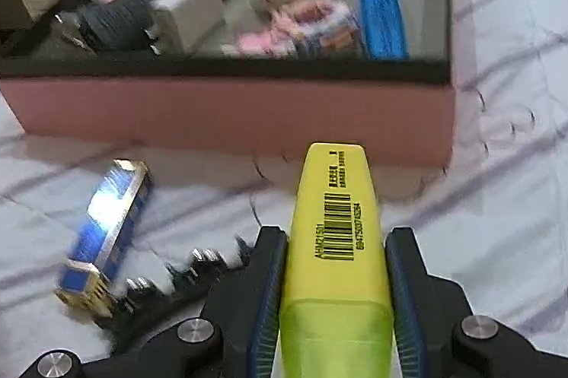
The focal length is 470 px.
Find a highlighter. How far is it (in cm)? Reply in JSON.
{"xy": [335, 316], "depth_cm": 9.2}
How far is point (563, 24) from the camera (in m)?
0.30
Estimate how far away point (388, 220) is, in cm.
19.9
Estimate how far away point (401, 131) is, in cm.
21.1
